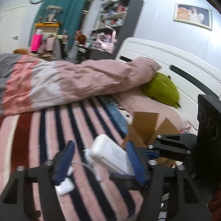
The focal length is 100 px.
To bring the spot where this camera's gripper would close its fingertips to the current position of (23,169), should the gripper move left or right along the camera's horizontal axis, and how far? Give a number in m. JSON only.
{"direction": "left", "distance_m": 0.057}

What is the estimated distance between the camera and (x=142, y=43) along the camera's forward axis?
1.037m

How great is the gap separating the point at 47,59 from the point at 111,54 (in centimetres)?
165.2

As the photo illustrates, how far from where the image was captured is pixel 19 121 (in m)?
0.309

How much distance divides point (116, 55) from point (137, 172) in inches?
63.69

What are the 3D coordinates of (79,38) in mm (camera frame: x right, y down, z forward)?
(-642, -1612, 1817)

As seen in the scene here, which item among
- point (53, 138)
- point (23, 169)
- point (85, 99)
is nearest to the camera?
point (23, 169)

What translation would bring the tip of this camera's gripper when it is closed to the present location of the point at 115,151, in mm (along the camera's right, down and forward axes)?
(20, 13, 3)

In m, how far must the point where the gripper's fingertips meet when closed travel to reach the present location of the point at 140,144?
0.139

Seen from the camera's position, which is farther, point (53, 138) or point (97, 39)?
point (97, 39)

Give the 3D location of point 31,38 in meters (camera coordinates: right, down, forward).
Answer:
(-1.854, -1.825, 1.508)

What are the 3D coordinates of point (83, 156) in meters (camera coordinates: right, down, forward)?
(-0.087, 0.153, 0.311)

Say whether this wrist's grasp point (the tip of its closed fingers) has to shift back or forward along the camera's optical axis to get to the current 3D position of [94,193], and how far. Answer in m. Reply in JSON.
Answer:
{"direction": "forward", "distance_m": 0.089}

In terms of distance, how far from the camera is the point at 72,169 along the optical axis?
255mm

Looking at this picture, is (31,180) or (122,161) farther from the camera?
(122,161)

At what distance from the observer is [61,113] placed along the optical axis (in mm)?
452

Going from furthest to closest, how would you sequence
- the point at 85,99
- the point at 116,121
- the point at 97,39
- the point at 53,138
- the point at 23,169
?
the point at 97,39
the point at 85,99
the point at 116,121
the point at 53,138
the point at 23,169

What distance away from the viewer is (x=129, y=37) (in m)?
1.301

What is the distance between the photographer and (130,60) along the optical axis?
1213mm

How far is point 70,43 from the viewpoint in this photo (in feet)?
6.905

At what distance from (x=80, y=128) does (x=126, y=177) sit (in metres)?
0.343

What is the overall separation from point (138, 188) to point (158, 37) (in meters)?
1.465

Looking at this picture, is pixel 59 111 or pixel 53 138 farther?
pixel 59 111

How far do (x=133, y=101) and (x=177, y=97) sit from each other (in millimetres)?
371

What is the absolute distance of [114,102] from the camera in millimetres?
696

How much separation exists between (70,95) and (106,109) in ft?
0.717

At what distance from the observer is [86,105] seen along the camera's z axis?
57.0cm
